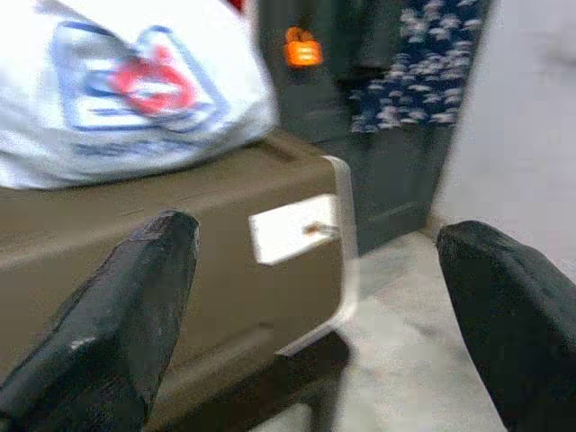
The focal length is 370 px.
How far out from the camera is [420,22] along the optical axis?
912mm

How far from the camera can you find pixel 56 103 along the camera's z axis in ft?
1.053

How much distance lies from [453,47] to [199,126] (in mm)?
877

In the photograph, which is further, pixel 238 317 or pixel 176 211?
pixel 238 317

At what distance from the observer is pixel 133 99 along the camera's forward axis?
347 millimetres

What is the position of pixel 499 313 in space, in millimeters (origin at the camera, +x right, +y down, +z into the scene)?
(43, 21, 74)

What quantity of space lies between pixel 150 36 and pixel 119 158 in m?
0.119

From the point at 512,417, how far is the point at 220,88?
0.388 meters

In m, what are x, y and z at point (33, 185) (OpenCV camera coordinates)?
(-0.245, -0.025, 0.354)

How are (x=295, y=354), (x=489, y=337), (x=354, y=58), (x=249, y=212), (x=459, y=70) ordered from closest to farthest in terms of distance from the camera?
(x=489, y=337), (x=249, y=212), (x=295, y=354), (x=354, y=58), (x=459, y=70)

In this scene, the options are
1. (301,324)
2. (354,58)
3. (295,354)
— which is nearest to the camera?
(301,324)

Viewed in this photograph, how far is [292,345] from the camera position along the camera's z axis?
1.374 feet

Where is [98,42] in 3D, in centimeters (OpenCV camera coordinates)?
(-16.8, -15.0, 32.6)

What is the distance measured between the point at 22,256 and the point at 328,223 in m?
0.272

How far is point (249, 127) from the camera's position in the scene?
44.2 cm

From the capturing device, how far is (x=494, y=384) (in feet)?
0.250

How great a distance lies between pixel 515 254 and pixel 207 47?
0.386 m

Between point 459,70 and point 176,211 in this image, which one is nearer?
point 176,211

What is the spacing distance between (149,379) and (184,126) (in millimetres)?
339

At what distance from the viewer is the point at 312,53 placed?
803mm

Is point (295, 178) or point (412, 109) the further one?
point (412, 109)

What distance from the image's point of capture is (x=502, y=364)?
0.073 metres

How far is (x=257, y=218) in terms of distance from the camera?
35.2cm
